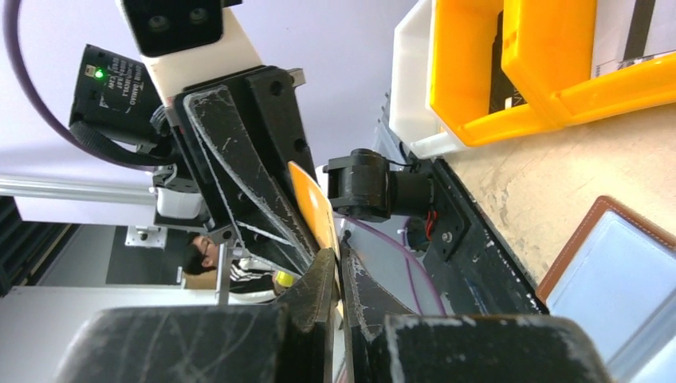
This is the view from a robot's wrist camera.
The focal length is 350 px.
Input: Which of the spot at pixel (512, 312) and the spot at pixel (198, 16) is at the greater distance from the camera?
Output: spot at pixel (512, 312)
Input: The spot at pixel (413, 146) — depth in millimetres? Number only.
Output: 481
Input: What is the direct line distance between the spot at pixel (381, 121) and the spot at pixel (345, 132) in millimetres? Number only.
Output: 81
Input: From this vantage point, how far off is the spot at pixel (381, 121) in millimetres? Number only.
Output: 732
